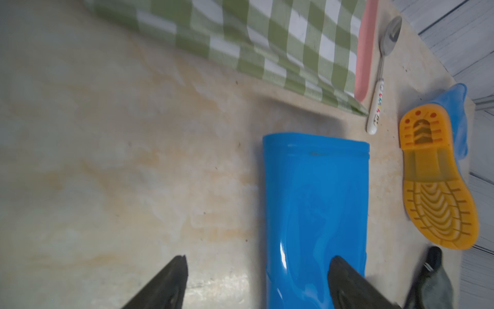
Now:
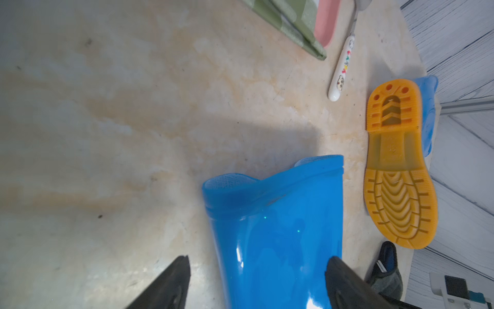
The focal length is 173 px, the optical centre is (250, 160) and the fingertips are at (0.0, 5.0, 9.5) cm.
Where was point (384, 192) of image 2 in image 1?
[423, 201]
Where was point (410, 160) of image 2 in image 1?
[445, 172]
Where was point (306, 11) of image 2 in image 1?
[347, 82]
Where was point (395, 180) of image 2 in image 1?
[433, 190]
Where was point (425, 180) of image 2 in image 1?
[461, 189]
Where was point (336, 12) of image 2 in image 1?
[369, 70]
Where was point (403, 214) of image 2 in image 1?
[444, 219]
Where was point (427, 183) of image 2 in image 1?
[463, 191]
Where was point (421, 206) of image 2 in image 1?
[460, 211]
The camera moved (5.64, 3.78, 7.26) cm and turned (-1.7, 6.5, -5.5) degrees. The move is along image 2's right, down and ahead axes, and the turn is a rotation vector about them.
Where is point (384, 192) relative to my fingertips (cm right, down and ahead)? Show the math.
In image 1: (423, 201)
Lens distortion: small, but non-square pixels can throw off triangulation
Depth ~ 26.3 cm
Right of the camera ~ 20.2 cm
Down from the camera ~ 4.5 cm
Offset = (right, down, depth) - fingertips = (20.2, 4.5, 26.3) - (0.0, 5.0, 9.5) = (20.2, -0.5, 16.8) cm
Would closing now pinch that exact spot? no
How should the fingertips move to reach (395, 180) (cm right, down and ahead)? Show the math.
In image 1: (433, 190)
Lens distortion: small, but non-square pixels can throw off triangulation
Depth ~ 25.0 cm
Right of the camera ~ 20.9 cm
Down from the camera ~ 2.6 cm
Offset = (right, down, depth) - fingertips = (20.9, 2.6, 25.0) - (0.0, 5.0, 9.5) = (20.9, -2.4, 15.5) cm
Would closing now pinch that exact spot? no
